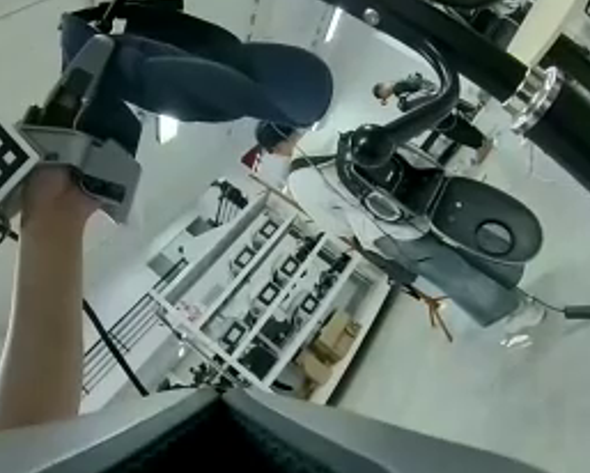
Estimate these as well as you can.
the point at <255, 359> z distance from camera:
11.1 ft.
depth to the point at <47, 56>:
5.2 ft.
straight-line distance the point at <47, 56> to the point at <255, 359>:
10.3 ft.
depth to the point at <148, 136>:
9.4 ft.
